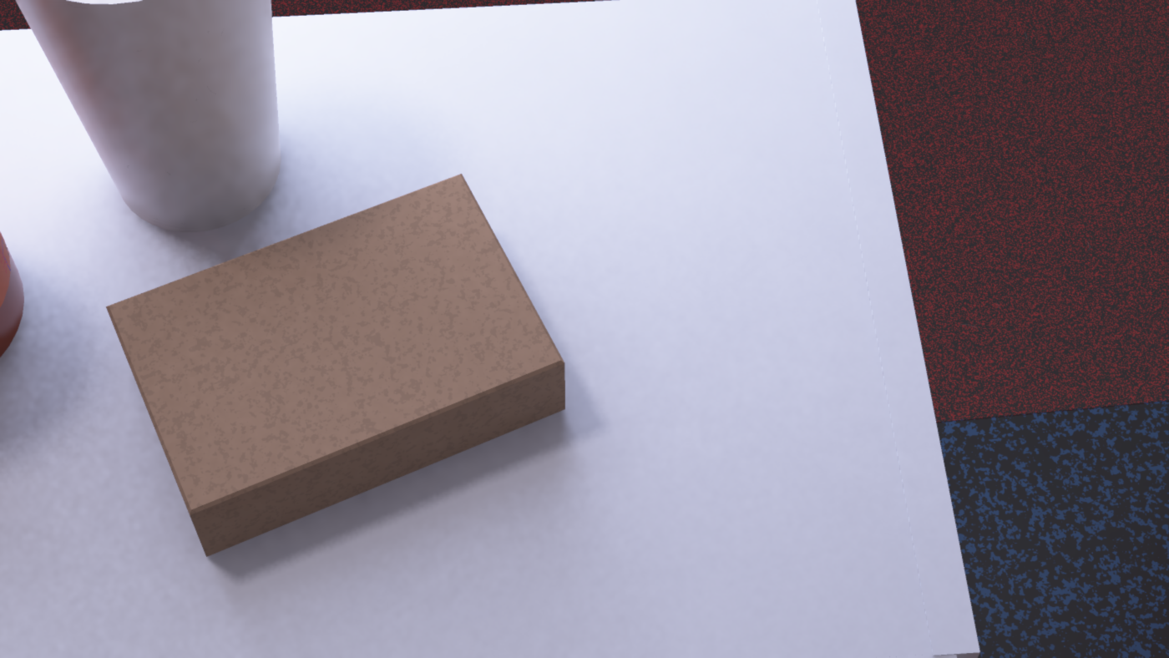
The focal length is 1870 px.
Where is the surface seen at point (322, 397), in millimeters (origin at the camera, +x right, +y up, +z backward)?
(-66, -17, -468)

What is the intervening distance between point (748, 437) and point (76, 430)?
0.177 m

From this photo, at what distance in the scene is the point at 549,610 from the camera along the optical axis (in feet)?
1.528

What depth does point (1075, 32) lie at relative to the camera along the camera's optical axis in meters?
2.367

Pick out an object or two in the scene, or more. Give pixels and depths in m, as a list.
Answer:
- box (337, 361): 0.473 m

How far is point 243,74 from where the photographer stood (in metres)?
0.475

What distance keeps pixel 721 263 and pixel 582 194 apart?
0.148 feet

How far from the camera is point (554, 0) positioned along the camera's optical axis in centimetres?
239.0

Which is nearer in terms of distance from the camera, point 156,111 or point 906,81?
point 156,111

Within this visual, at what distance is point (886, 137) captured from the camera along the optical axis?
2.278 metres

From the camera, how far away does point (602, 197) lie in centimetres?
53.2

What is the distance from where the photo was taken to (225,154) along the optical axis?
1.629 feet

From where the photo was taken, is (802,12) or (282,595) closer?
(282,595)

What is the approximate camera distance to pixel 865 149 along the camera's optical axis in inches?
21.29

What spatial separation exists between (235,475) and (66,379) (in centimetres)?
7.2

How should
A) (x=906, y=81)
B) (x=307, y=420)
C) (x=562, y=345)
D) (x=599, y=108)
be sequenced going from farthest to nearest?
(x=906, y=81) > (x=599, y=108) > (x=562, y=345) > (x=307, y=420)

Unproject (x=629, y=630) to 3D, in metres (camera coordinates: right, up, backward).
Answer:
(0.011, -0.075, -0.463)

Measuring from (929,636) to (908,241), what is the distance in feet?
5.805
